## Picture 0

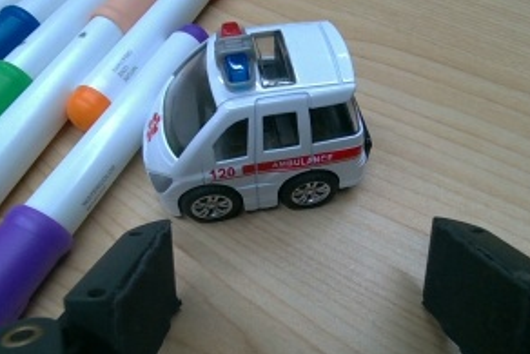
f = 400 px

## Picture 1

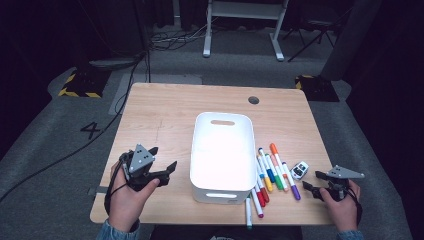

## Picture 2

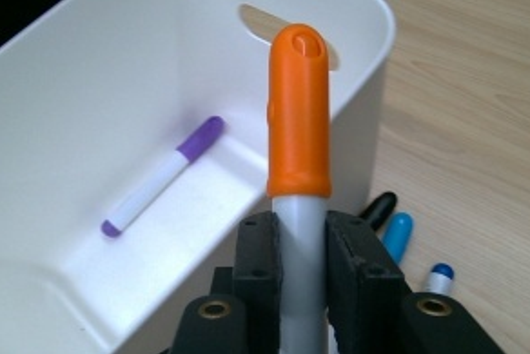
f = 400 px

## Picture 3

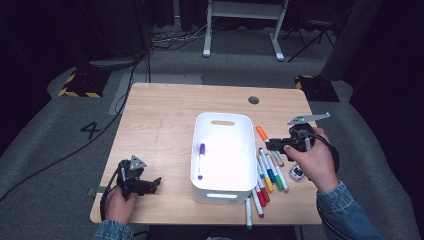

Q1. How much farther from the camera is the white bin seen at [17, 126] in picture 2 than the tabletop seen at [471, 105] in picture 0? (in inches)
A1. 3.8 inches

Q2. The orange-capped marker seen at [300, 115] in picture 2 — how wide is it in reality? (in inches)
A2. 0.6 inches

